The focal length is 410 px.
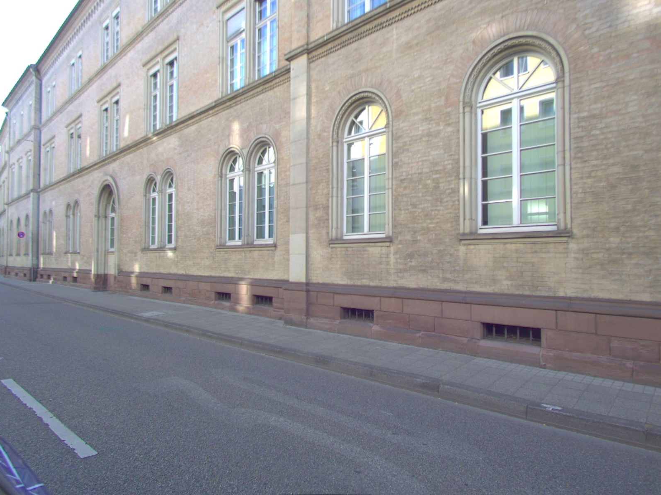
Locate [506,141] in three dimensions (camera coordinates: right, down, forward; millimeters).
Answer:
(2858, -1676, 6710)

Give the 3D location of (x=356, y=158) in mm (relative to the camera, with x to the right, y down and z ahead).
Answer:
(572, -1886, 8941)

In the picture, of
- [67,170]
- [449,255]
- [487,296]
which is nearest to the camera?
[487,296]

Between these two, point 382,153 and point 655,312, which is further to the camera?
point 382,153

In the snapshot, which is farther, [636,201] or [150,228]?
[150,228]

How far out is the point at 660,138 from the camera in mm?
4805

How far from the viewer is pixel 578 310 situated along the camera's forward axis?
528 centimetres

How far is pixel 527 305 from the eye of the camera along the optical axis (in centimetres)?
573

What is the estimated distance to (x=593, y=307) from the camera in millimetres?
5149

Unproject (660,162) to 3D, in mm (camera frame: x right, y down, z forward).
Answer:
(3843, -961, 4816)

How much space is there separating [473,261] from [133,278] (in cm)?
1390

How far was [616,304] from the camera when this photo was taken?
16.6 ft

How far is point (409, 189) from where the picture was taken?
7158mm

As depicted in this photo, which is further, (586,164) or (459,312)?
(459,312)

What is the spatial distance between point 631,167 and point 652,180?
0.87ft

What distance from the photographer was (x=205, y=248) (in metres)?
12.4

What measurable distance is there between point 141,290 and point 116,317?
4181 mm

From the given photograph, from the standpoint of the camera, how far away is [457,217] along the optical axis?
654 cm

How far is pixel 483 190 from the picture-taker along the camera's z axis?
6494mm

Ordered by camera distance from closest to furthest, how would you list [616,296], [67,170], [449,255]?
[616,296]
[449,255]
[67,170]

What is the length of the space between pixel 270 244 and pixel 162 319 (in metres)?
3.26

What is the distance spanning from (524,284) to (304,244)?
450cm

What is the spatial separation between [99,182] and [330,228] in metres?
15.6
